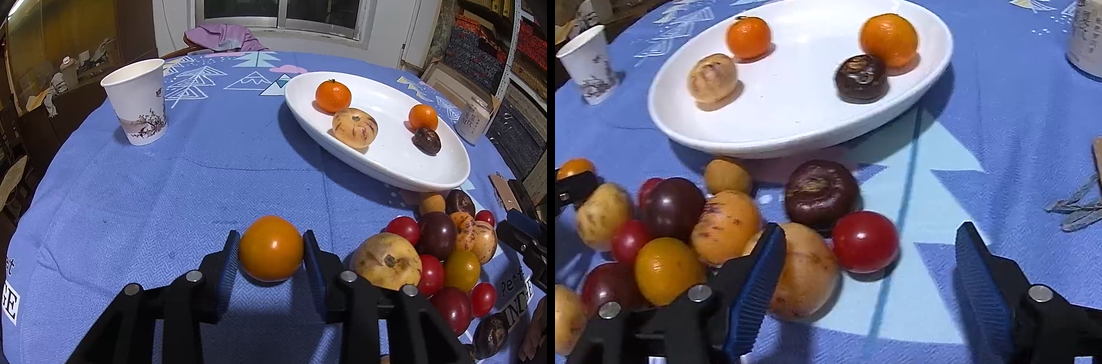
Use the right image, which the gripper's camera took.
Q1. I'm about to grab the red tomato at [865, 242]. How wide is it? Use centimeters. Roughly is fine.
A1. 3cm.

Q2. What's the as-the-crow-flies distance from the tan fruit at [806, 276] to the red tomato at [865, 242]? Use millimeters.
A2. 30mm.

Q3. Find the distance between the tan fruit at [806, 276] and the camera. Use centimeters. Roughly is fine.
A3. 12cm.

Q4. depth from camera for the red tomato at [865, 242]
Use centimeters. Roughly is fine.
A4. 14cm.

